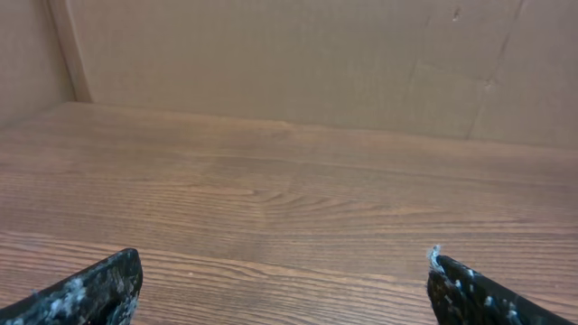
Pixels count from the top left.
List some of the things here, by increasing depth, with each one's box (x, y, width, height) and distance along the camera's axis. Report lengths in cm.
brown cardboard box: [51, 0, 527, 148], 53.8 cm
brown cardboard box: [0, 0, 74, 127], 58.5 cm

